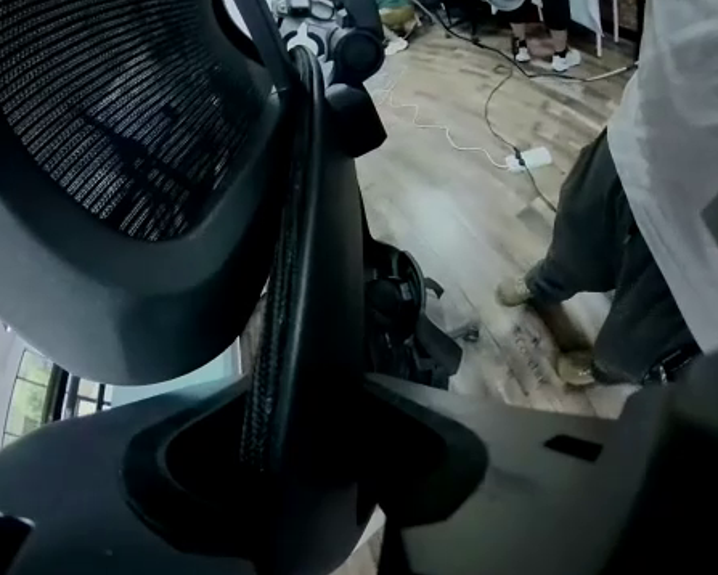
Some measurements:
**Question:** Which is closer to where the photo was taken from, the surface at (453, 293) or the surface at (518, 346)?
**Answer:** the surface at (518, 346)

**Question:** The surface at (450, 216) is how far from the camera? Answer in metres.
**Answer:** 1.38 meters

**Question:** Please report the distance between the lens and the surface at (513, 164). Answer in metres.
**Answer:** 1.30 meters

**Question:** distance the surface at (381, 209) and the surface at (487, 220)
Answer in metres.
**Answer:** 0.66 meters

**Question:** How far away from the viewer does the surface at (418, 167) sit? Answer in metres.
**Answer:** 1.61 meters

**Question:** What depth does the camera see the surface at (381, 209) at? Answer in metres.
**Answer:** 1.60 meters

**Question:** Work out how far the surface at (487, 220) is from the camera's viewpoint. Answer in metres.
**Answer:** 1.28 meters

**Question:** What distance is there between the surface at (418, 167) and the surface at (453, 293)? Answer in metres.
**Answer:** 0.94 meters

